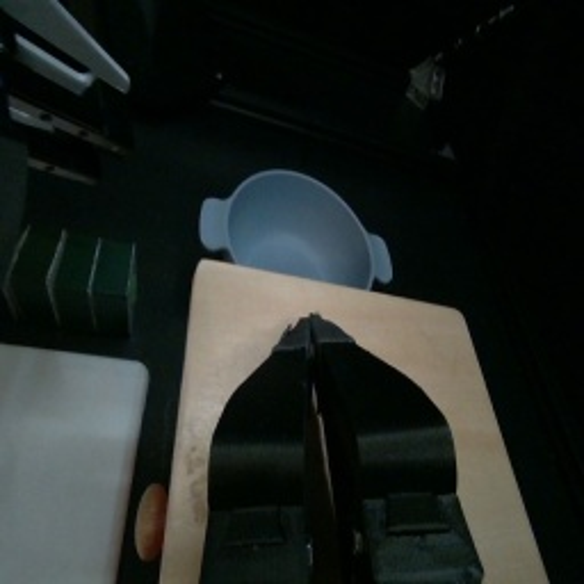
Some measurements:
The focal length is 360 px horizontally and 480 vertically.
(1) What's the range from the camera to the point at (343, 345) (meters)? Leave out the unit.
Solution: 0.110
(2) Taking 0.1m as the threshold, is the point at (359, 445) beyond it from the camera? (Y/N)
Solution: N
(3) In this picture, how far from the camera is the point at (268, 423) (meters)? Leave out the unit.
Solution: 0.078
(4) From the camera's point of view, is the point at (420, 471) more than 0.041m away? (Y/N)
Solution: Y
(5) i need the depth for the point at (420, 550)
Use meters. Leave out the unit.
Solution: 0.066
